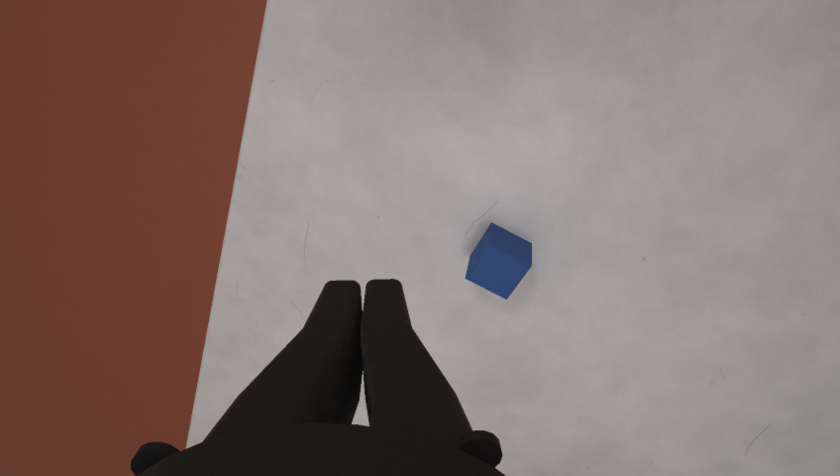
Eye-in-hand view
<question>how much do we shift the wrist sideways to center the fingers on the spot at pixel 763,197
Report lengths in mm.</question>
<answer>right by 205 mm</answer>
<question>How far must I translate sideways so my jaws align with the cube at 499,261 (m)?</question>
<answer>right by 0.064 m</answer>
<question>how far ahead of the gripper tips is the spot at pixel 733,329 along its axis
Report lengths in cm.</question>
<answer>16.3 cm</answer>
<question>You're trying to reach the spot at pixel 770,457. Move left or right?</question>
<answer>right</answer>
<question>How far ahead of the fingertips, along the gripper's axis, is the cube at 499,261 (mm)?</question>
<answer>164 mm</answer>
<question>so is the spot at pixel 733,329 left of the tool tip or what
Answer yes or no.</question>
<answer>no</answer>
